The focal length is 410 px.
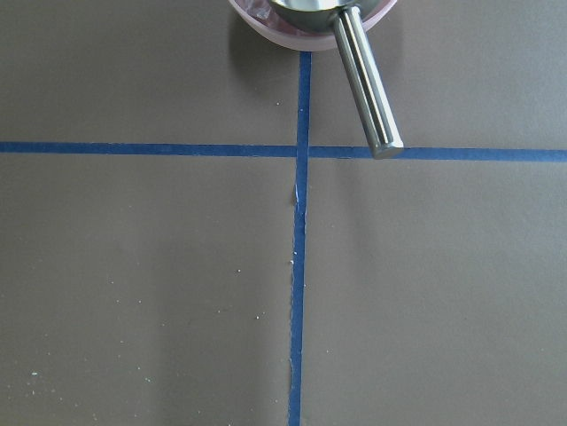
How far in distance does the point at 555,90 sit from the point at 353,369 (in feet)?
0.949

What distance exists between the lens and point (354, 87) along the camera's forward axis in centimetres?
25.0

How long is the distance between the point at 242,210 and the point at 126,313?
0.448 feet

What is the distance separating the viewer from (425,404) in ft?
1.117

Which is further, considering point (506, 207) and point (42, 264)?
point (42, 264)

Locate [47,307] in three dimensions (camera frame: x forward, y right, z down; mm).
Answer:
(365, -212, 85)

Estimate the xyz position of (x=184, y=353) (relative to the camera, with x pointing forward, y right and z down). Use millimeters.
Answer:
(355, -87, 123)

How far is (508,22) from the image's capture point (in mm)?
347

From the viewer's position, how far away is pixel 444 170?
1.137 ft

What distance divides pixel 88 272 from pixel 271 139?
20.1cm

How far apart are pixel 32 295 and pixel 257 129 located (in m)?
0.250

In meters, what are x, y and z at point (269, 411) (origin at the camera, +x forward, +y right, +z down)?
(0.349, -0.013, 0.170)

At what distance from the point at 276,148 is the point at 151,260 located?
148 millimetres

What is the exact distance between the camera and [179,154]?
361 millimetres

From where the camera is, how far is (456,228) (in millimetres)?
344

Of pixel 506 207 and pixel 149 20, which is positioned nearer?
pixel 506 207

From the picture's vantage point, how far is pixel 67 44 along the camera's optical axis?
1.219ft

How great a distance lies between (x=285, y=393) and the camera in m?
0.349

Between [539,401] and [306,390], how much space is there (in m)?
0.192

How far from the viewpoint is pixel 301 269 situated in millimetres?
351
